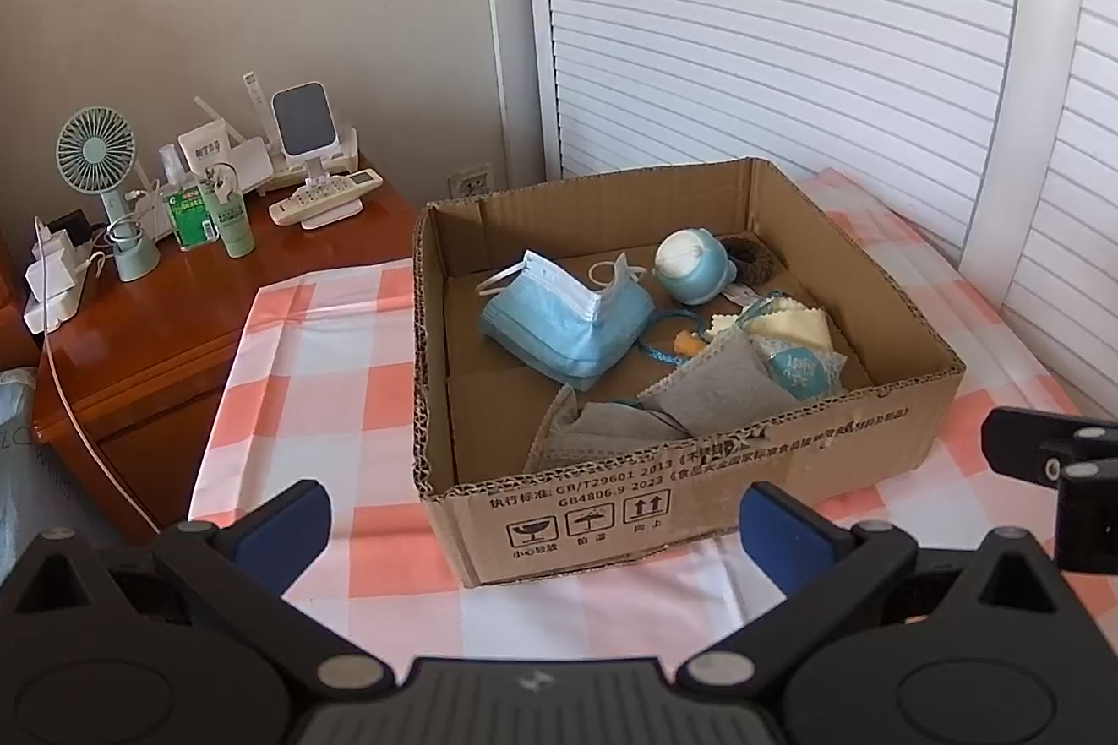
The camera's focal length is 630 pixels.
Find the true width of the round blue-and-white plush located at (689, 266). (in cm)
5 cm.
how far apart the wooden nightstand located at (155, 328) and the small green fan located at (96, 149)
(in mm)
228 mm.
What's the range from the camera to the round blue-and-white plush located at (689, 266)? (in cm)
36 cm.
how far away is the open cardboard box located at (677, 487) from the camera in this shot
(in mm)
245 mm.
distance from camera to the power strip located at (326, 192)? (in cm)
67 cm.
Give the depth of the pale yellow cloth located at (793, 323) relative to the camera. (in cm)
33 cm.
